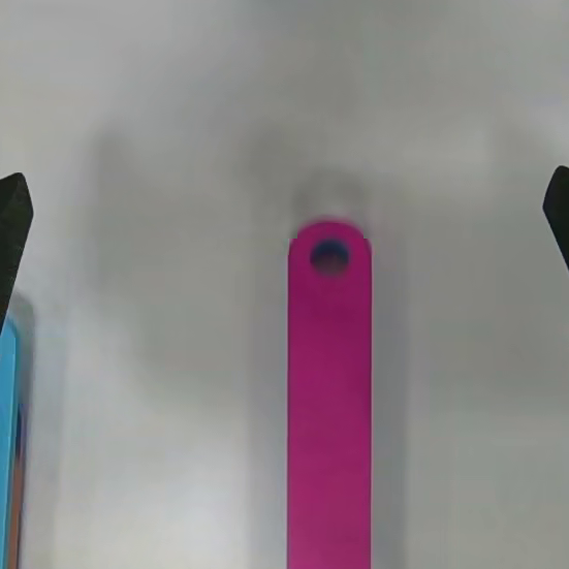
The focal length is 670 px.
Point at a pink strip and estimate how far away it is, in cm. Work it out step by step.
Location: (329, 305)
Edges: (288, 398), (370, 398)
Span in pixels = 370 - 288 = 82 px
Actual span ~ 1.9 cm
Distance from the camera = focal length * actual span / span in pixels = 670 * 1.9 / 82 = 15.5 cm
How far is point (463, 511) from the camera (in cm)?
16.5
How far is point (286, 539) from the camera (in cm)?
16.8
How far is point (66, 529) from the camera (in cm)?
17.2
